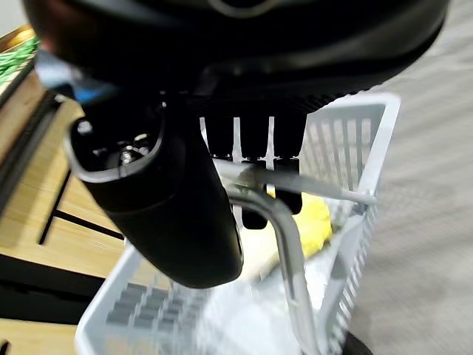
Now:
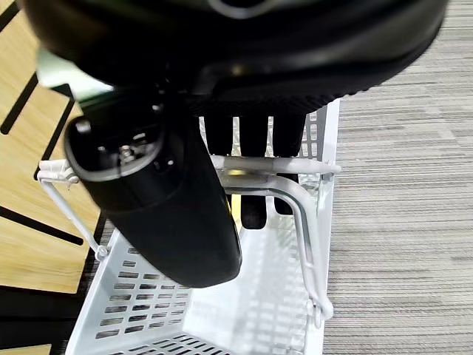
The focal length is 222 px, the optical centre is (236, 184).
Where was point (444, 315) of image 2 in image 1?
out of view
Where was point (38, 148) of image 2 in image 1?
hidden
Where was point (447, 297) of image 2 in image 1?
out of view
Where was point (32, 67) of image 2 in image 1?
hidden
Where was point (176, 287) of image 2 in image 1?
hidden
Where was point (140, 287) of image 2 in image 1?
hidden
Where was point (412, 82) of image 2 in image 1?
hidden
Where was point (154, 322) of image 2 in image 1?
hidden
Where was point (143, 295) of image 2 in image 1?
hidden
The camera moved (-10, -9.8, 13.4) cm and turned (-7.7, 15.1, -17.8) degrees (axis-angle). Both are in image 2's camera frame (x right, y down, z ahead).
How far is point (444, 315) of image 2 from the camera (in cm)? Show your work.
In image 1: out of view, so can't triangulate
Depth ≈ 47.7 cm
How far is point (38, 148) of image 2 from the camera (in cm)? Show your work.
In image 1: hidden, so can't triangulate
Depth ≈ 44.8 cm
